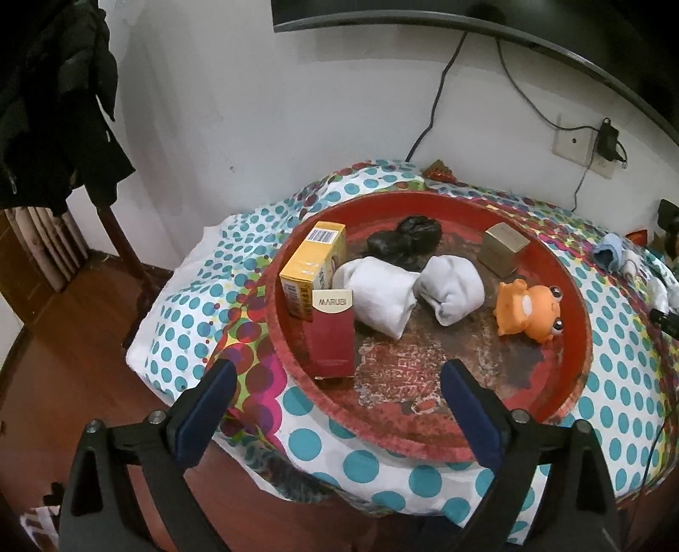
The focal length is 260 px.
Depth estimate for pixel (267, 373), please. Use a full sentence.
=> Measured from the camera, pixel (267, 373) is 7.9 in away.
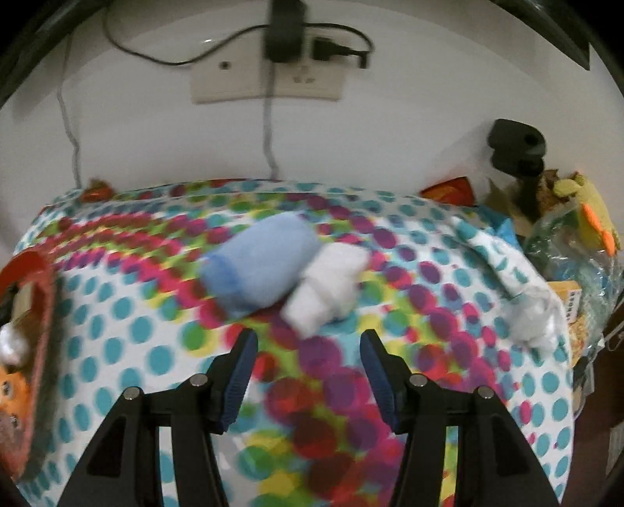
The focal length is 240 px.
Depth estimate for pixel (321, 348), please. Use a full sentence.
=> Measured from the camera, pixel (321, 348) is 6.4 in away.
